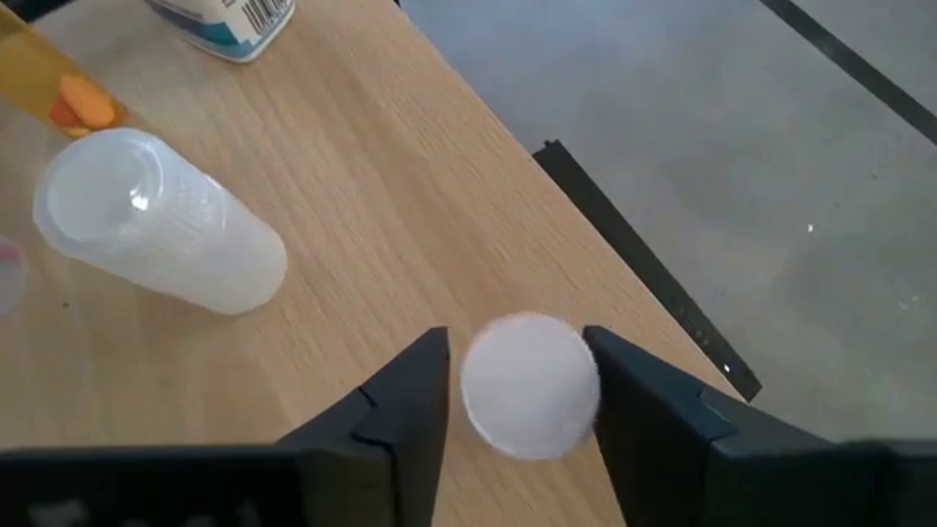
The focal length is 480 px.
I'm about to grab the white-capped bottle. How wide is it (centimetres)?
I'd say 2.5 centimetres.

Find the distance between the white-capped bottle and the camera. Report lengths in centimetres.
The camera is 8.5 centimetres from the white-capped bottle.

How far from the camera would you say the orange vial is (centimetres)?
Around 15.7 centimetres.

